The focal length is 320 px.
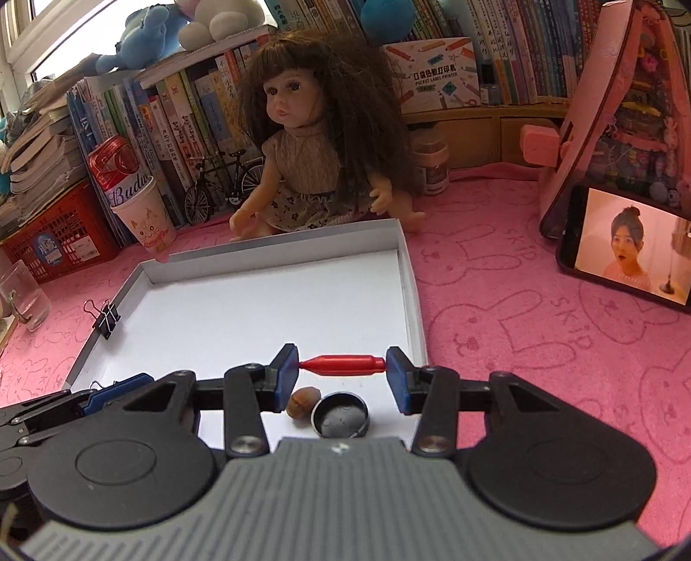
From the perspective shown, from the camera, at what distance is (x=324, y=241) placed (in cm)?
30.3

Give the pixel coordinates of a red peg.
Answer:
(343, 365)

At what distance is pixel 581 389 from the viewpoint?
0.516 feet

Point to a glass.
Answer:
(22, 298)

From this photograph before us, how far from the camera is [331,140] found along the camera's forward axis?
12.34 inches

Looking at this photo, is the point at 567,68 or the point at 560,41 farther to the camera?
the point at 567,68

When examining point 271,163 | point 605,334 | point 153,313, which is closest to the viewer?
point 605,334

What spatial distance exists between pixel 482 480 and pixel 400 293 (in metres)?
0.216

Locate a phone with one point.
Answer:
(626, 248)

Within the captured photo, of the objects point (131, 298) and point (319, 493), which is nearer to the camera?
point (319, 493)

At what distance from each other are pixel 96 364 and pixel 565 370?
0.401 m

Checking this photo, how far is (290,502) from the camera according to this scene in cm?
4.1

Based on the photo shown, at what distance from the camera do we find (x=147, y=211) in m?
0.383

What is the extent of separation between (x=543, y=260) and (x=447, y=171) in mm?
170

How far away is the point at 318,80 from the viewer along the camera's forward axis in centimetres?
26.9

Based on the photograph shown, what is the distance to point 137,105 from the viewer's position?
35.8 centimetres

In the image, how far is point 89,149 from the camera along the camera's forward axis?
364 millimetres

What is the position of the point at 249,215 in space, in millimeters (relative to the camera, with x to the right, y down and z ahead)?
(-102, -66, 341)

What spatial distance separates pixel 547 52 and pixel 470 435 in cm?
50.7

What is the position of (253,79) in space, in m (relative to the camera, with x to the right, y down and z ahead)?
(-0.092, -0.204, 0.282)

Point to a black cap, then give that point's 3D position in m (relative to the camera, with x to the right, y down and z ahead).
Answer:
(340, 420), at (-0.001, 0.087, 0.181)
